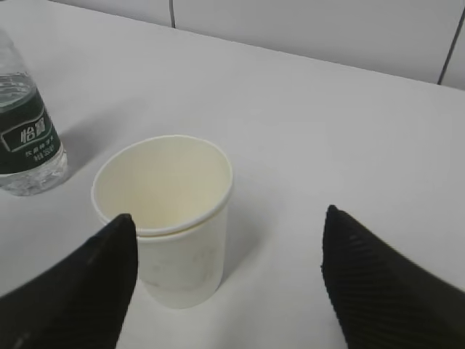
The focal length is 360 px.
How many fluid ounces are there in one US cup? Eight fluid ounces
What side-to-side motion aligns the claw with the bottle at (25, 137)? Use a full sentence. The off-center distance of the bottle at (25, 137) from the gripper centerline is 150 millimetres left.
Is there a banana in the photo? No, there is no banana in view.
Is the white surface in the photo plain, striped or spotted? Plain
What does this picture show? A pale, rounded container-like object stands on a white surface near a clear bottle with a dark green label, with two dark gripper fingers in the foreground.
